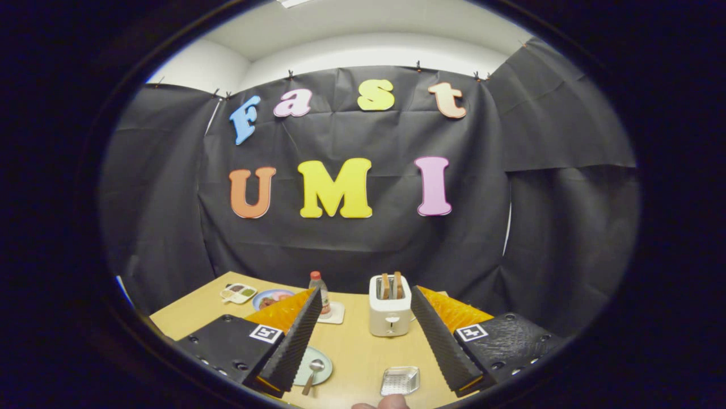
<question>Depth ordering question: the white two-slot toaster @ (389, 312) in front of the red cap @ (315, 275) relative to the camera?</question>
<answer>yes</answer>
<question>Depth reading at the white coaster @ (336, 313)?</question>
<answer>55.9 centimetres</answer>
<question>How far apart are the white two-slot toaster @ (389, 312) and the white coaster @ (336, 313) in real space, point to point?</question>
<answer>27.1 centimetres</answer>
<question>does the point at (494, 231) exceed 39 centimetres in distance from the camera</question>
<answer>yes</answer>
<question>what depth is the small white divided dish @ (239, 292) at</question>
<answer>56.9 centimetres</answer>
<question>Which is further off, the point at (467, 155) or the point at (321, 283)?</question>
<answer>the point at (467, 155)</answer>
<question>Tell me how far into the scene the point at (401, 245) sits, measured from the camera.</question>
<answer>82.4 centimetres</answer>
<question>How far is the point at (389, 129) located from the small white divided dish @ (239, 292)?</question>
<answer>113.5 centimetres</answer>
